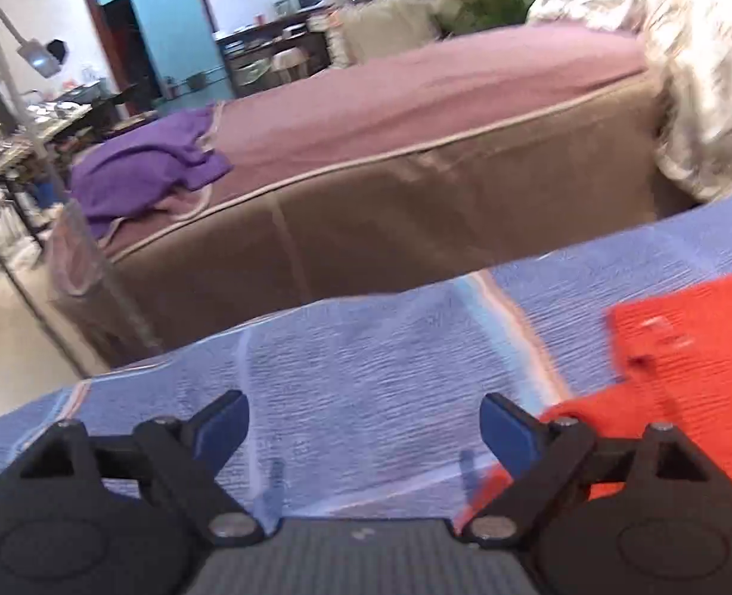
| pixel of the purple garment | (149, 168) |
| the spot at (585, 375) depth value | 212 millimeters. |
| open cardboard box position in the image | Not in frame. |
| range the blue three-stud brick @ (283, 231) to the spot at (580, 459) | Not in view. |
